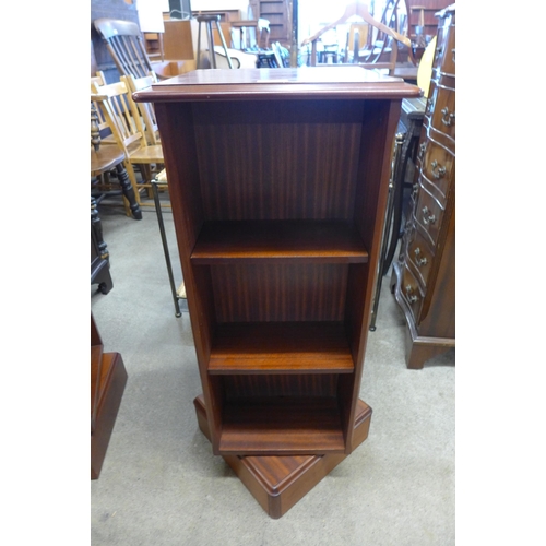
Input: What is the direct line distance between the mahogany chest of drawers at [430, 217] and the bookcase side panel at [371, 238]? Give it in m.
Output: 0.606 m.
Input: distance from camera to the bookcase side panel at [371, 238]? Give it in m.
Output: 0.996 m.
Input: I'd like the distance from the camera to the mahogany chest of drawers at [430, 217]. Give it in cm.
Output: 152.1 cm.
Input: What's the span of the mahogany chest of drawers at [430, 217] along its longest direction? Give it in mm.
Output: 1123 mm.
